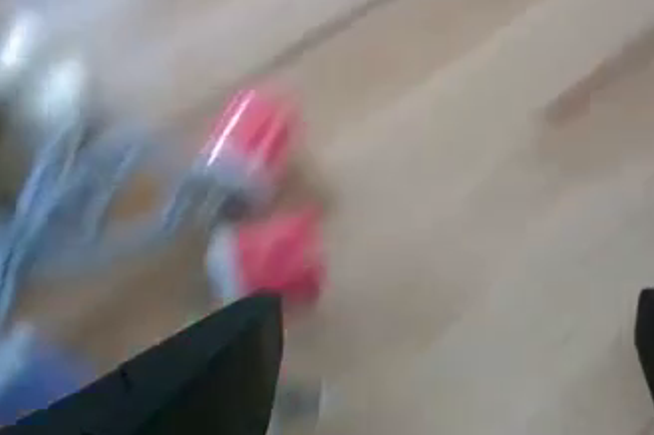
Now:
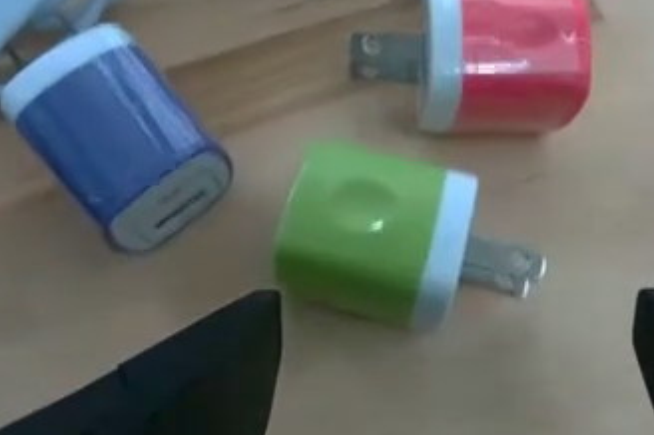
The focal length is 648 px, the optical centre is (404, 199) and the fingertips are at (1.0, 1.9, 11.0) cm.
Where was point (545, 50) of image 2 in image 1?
[290, 259]
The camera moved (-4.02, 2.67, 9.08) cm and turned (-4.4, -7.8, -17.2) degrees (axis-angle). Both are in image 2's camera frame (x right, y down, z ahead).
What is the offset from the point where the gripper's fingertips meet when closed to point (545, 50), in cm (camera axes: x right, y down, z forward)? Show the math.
Same point in image 1: (290, 259)
Lens distortion: small
With the camera's turn undone = (290, 259) rotated by (4.4, 7.8, 17.2) degrees = (373, 187)
Parallax in x = 373 − 545 = -172 px
Pixels from centre = 373 − 404 = -31 px
Depth = (focal length × move right − pixels from centre × move ahead) / parallax = (648 × (-4.02) − (-31) × 9.08) / (-172) = (-2604.96 − (-281.48)) / (-172) = -2323.48 / (-172) = 13.5 cm
Right of the camera = (x − centre x) × depth / focal length = (545 − 404) × 13.5 / 648 = 2.9 cm
Down from the camera = (y − centre y) × depth / focal length = (50 − 199) × 13.5 / 648 = -3.1 cm
From the fingertips = (right, down, depth) − fingertips = (2.9, -3.1, 13.5) − (1.0, 1.9, 11.0) = (1.9, -5.0, 2.5) cm
Would closing now pinch that exact spot? no
